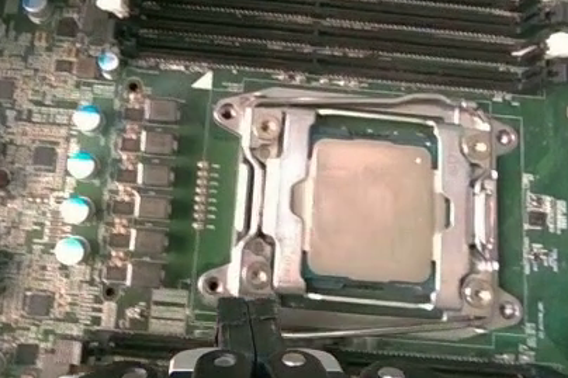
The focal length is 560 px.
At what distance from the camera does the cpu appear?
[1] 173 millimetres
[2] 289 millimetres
1

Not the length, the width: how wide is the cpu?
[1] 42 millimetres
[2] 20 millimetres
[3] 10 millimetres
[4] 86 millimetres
1

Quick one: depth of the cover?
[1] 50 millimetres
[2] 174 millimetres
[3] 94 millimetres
2

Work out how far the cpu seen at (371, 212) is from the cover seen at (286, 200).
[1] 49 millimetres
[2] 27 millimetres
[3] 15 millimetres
2

